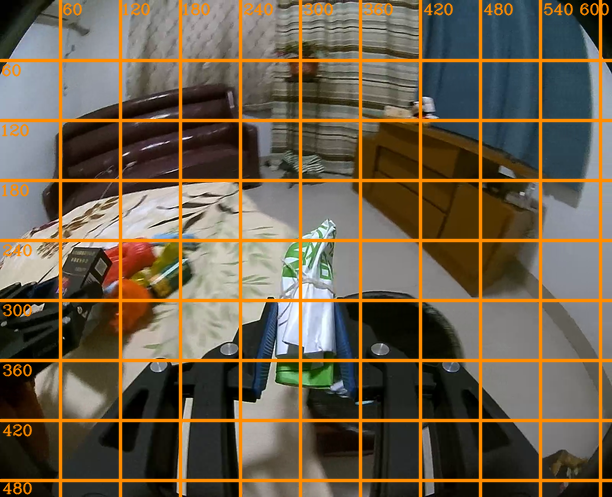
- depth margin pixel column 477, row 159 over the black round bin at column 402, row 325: 51.1 centimeters
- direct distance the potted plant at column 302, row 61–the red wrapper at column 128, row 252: 189.9 centimeters
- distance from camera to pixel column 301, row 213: 163.9 centimeters
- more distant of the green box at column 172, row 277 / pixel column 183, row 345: the green box at column 172, row 277
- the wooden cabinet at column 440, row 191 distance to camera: 108.3 centimeters
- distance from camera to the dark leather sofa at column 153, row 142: 164.2 centimeters
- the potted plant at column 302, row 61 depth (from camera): 142.8 centimeters
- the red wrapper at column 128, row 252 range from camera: 22.2 centimeters
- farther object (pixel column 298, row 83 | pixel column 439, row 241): pixel column 298, row 83
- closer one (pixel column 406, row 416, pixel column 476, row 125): pixel column 406, row 416
